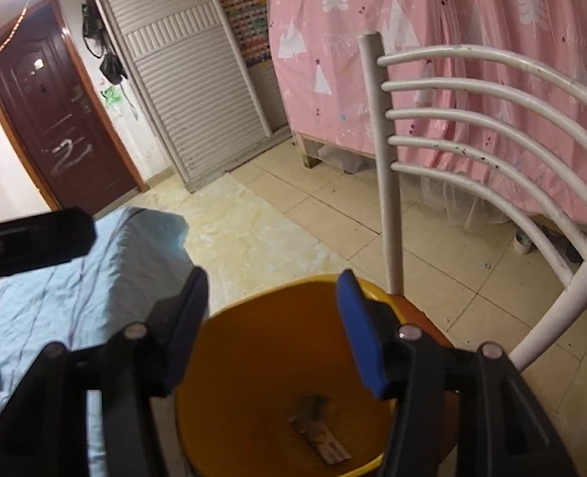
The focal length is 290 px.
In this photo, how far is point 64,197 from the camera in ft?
6.612

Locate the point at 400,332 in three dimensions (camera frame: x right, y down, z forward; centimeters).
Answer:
(3.2, 2.9, 8.1)

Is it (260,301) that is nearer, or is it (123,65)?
(260,301)

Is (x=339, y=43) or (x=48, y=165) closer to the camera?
(x=339, y=43)

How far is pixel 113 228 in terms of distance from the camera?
0.976 ft

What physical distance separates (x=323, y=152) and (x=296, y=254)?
0.719 m

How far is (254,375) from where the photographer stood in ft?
1.207

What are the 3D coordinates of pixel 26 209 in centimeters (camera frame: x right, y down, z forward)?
(-236.8, -17.8, 180.0)

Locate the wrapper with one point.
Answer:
(327, 440)

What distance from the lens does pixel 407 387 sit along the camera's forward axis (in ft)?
0.207

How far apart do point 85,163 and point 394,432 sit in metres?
2.750

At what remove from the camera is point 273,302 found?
323 mm

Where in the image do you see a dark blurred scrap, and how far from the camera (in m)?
(310, 404), 0.394 m

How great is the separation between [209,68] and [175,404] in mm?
2012

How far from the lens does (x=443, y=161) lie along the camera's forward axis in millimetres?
918

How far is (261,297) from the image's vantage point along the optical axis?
0.317 meters

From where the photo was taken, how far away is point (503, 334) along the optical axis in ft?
2.387

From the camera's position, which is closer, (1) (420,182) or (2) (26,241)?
(2) (26,241)

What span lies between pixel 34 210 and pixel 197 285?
286.4cm
